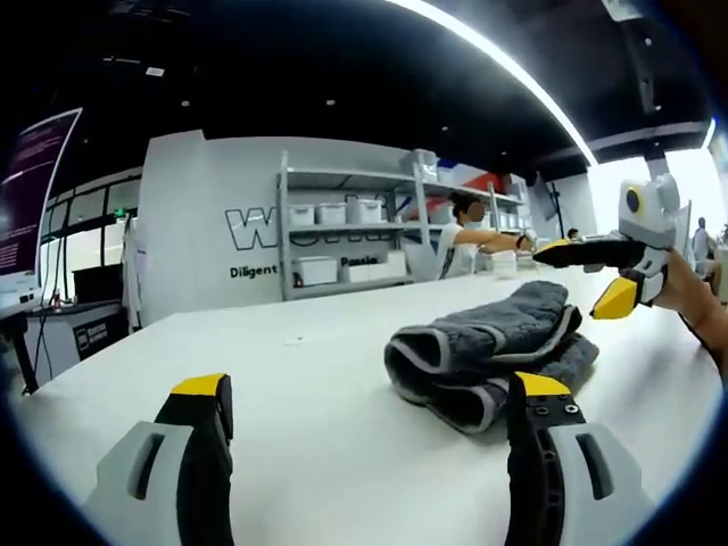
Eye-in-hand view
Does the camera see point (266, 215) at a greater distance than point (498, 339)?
Yes
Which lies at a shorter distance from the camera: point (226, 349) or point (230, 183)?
Closer: point (226, 349)
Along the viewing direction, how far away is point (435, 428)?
Somewhere near 0.5 ft.
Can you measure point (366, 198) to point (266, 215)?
The distance is about 4.3 ft.
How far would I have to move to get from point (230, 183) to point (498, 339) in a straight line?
I'd say 9.5 ft.
